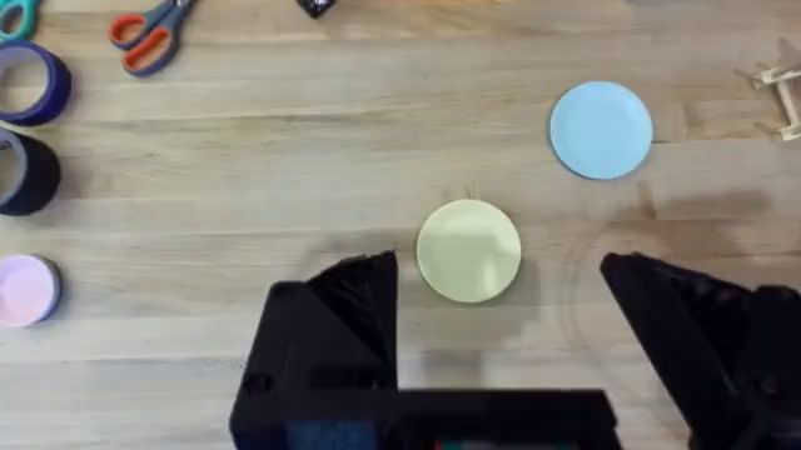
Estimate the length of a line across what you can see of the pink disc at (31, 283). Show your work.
True size: about 7.7 cm
Edges: (31, 255), (31, 325)
Size in the image = 325 - 255 = 70 px
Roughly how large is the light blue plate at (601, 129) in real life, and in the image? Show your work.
True size: about 11.7 cm
Edges: (548, 130), (652, 130)
Size in the image = 652 - 548 = 104 px
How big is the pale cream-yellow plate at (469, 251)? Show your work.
True size: about 11.8 cm
Edges: (416, 251), (521, 251)
Size in the image = 521 - 416 = 105 px
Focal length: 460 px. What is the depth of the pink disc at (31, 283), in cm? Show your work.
Depth = focal length * true size / size in the image = 460 * 7.7 / 70 = 50.6 cm
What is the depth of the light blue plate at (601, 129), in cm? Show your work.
Depth = focal length * true size / size in the image = 460 * 11.7 / 104 = 51.8 cm
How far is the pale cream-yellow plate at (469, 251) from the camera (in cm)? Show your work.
Depth = focal length * true size / size in the image = 460 * 11.8 / 105 = 51.7 cm
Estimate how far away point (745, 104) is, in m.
0.527
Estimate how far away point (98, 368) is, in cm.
50.9
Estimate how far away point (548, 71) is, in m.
0.534
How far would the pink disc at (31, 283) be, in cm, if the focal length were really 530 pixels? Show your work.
Depth = focal length * true size / size in the image = 530 * 7.7 / 70 = 58.3 cm
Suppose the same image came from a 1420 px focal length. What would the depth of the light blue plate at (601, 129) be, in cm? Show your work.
Depth = focal length * true size / size in the image = 1420 * 11.7 / 104 = 159.8 cm
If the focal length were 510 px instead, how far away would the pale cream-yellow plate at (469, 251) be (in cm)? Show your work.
Depth = focal length * true size / size in the image = 510 * 11.8 / 105 = 57.3 cm
